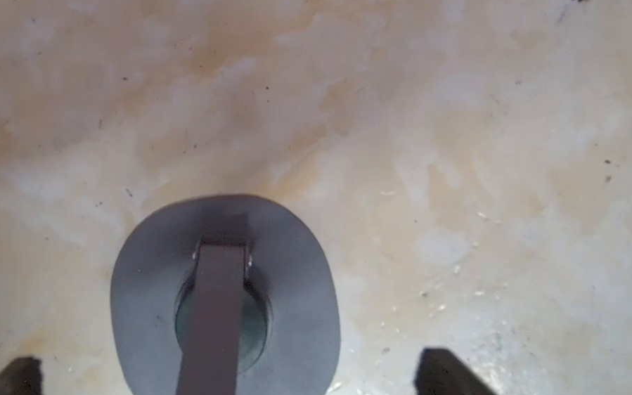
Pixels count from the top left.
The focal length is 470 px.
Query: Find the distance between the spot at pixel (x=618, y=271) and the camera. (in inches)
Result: About 7.3 inches.
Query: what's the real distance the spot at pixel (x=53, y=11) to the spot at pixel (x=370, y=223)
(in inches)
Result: About 5.4 inches.
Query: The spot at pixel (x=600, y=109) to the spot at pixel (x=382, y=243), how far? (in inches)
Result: About 3.3 inches.
